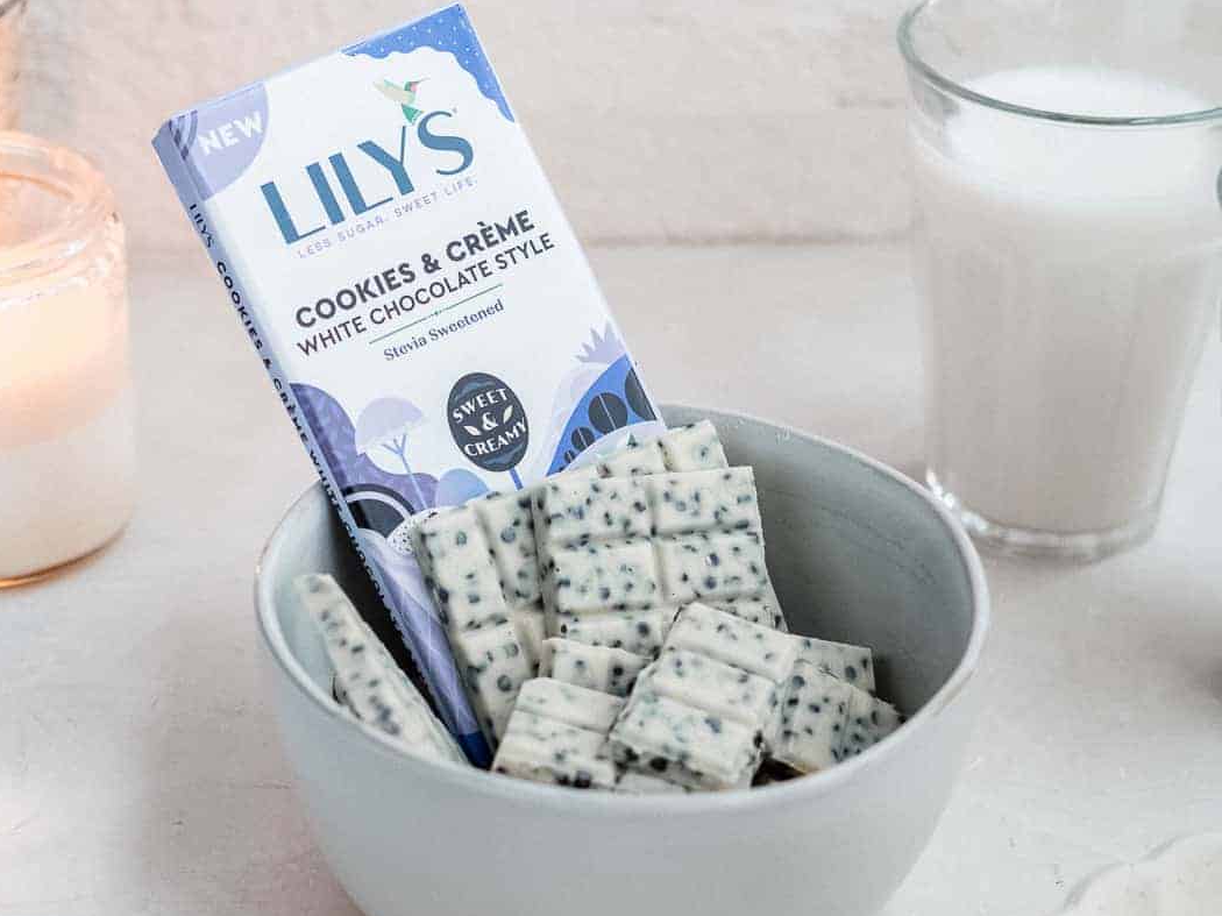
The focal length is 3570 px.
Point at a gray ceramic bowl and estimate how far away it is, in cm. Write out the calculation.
Position in the image: (659, 853)
Opposite edges: (339, 878), (980, 645)
Apparent span = √((980 − 339)² + (878 − 645)²) = 682 px
True span ≈ 14.8 cm
Distance from the camera = focal length × true span / apparent span = 3570 × 14.8 / 682 = 77.5 cm
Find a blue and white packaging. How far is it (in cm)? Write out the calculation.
Position in the image: (406, 296)
Opposite edges: (331, 57), (482, 760)
Apparent span = √((482 − 331)² + (760 − 57)²) = 719 px
True span ≈ 17.4 cm
Distance from the camera = focal length × true span / apparent span = 3570 × 17.4 / 719 = 86.4 cm
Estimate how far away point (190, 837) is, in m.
0.867
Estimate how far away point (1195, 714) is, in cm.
91.8
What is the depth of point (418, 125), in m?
0.871
